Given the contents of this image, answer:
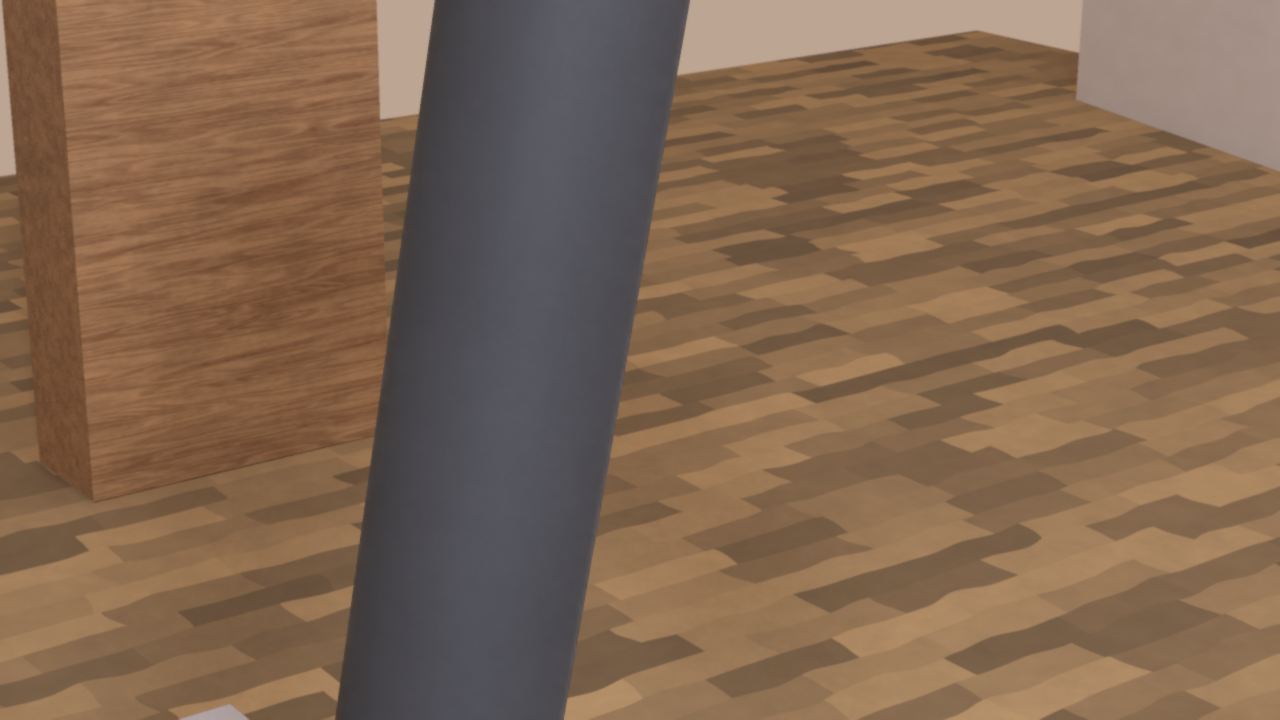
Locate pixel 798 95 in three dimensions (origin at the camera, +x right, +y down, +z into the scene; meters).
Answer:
(0.397, -0.662, 5.818)

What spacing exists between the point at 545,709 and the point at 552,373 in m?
0.109

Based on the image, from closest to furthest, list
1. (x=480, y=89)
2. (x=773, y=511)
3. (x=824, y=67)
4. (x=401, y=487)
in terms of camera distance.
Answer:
(x=480, y=89), (x=401, y=487), (x=773, y=511), (x=824, y=67)

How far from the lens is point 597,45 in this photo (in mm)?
599

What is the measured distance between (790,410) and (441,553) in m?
3.011

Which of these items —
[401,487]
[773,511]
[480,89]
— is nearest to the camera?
[480,89]

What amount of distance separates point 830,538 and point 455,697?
8.291ft

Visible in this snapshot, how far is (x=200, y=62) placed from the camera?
3181 millimetres

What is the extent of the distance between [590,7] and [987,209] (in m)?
4.269

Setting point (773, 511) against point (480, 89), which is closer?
point (480, 89)

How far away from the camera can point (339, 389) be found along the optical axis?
136.18 inches

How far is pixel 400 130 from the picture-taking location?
5429 millimetres

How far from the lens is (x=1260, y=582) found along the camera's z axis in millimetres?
3036

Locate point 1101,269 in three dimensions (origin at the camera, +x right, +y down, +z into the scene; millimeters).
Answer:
(872, -171, 4389)

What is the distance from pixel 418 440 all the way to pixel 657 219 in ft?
13.373

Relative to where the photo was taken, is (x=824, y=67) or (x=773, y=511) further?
(x=824, y=67)

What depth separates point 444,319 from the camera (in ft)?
2.061

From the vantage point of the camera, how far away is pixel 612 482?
335.3cm

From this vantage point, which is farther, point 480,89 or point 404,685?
point 404,685

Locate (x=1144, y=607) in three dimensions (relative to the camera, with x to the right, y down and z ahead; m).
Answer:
(0.643, 0.315, 2.961)

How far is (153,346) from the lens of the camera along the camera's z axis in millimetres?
3253

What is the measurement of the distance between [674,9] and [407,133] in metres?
4.840

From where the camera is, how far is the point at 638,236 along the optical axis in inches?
24.98
